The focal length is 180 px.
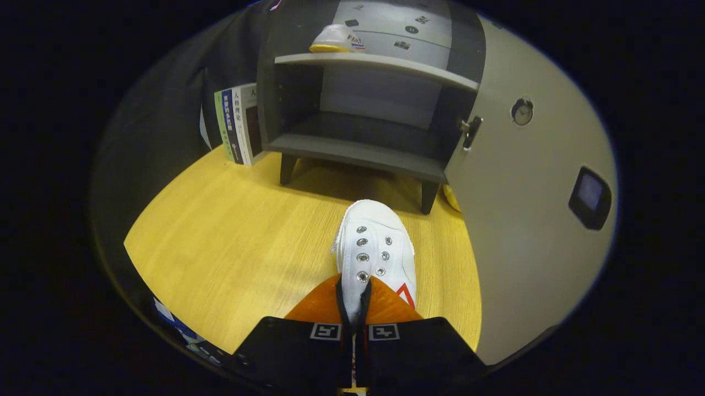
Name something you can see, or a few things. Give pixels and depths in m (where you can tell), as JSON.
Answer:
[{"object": "yellow sole", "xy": [330, 49]}, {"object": "dark grey two-shelf shoe cabinet", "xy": [363, 148], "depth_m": 0.316}]

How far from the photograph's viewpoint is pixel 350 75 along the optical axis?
1.253 feet

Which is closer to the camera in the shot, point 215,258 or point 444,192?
point 215,258

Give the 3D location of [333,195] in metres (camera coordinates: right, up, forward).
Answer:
(-0.051, 0.024, 0.388)

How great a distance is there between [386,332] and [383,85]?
0.567 m

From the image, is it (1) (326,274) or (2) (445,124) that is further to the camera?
(2) (445,124)

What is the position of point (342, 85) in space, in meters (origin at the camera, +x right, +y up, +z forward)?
(-0.043, 0.397, 0.410)

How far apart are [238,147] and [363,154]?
356mm

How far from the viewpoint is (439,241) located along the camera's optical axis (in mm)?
328

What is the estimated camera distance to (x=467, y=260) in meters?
0.297

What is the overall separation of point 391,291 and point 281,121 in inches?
14.77

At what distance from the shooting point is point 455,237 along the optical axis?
339mm

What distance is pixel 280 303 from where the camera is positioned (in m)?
0.205

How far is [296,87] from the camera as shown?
0.954 feet

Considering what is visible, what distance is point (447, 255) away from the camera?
30.4 cm

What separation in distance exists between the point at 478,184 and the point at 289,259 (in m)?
0.299

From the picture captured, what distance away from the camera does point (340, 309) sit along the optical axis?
0.091 m

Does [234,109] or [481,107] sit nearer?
[481,107]
